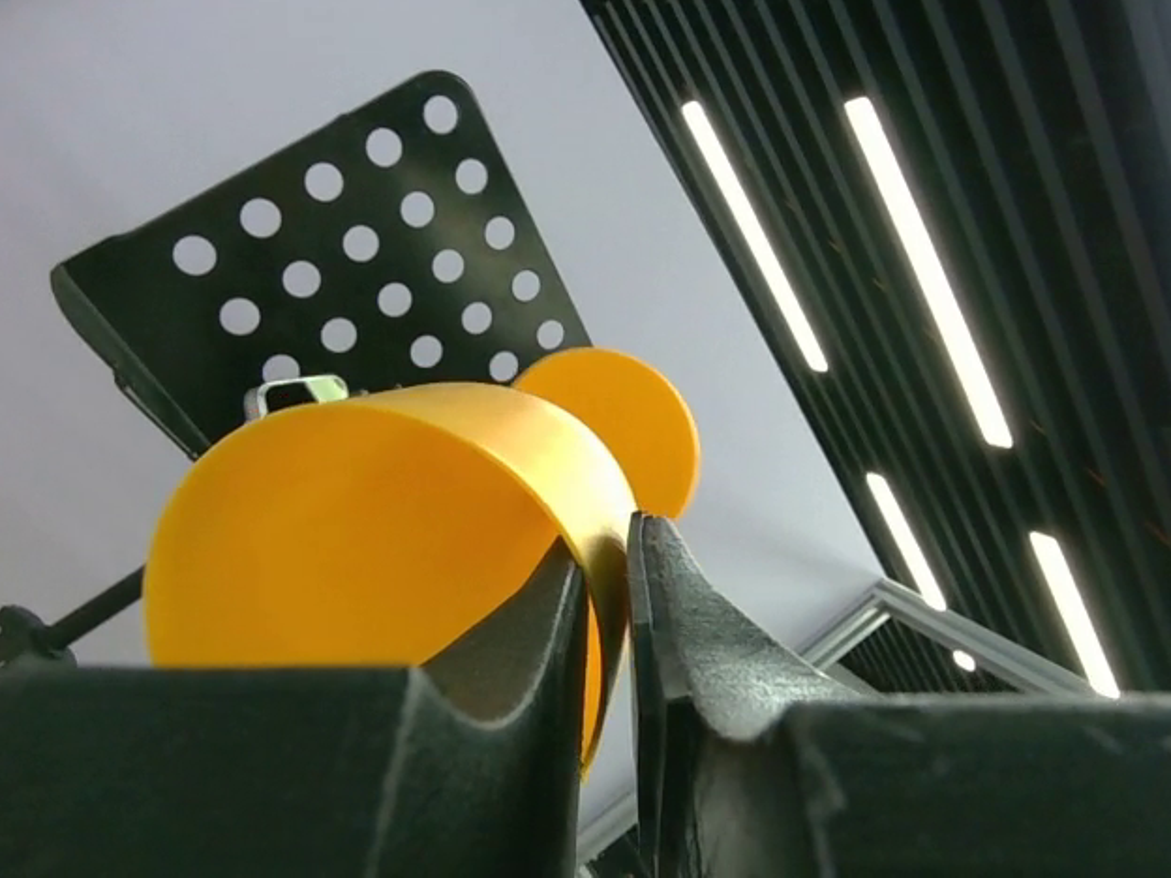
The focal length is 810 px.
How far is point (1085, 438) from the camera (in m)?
2.267
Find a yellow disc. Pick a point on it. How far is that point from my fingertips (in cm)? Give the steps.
Where the fingertips would meet: at (617, 533), depth ≈ 14.9 cm
Yellow disc: at (595, 381), depth ≈ 28.1 cm
Forward = object depth − fingertip depth = 28.1 − 14.9 = 13.2 cm
Right of the fingertips ≈ -0.7 cm
Down from the fingertips ≈ -3.5 cm
Distance = √(forward² + right² + down²) = √(13.2² + (-0.7)² + (-3.5)²) = 13.7 cm
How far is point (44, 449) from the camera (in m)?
0.718
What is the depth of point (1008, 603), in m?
3.156
